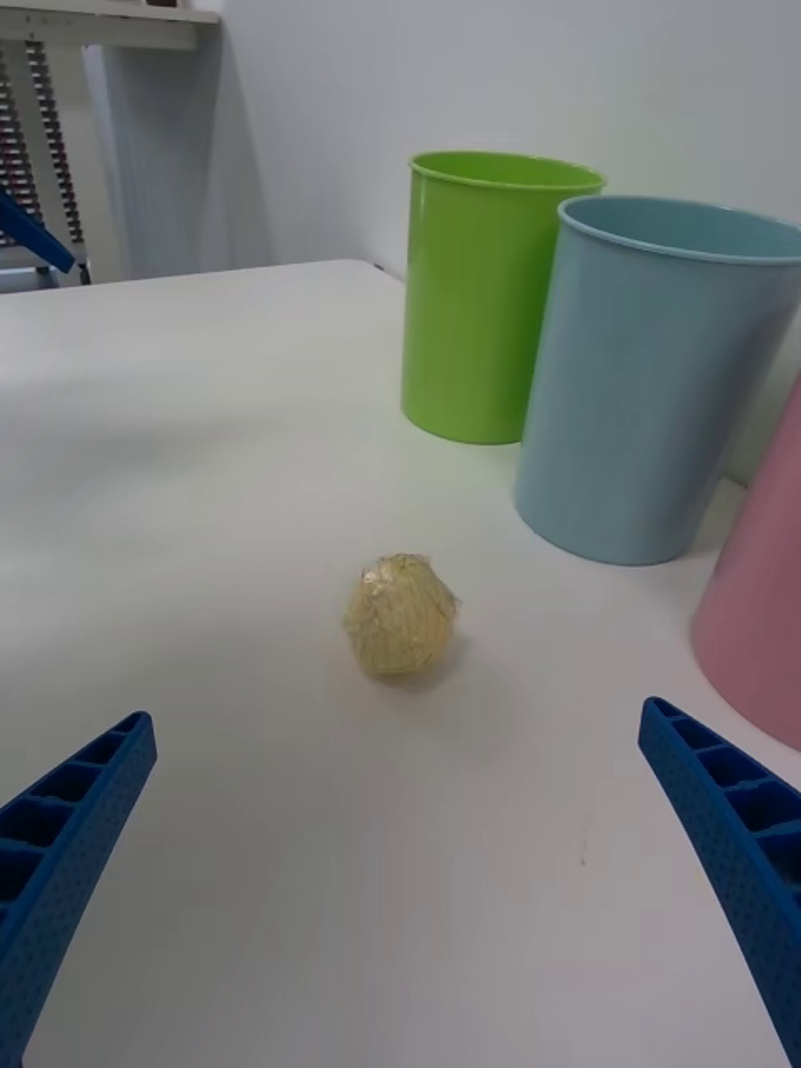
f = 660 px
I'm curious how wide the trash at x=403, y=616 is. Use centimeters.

Looks like 6.3 centimeters.

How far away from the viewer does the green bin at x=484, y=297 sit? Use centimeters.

52.7 centimeters, roughly.

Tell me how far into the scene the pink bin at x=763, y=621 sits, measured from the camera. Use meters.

That's 0.348 meters.

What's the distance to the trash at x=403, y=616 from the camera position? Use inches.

Maybe 13.6 inches.

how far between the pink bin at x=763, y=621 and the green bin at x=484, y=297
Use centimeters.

Close to 32.3 centimeters.

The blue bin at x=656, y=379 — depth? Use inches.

Estimated at 15.1 inches.

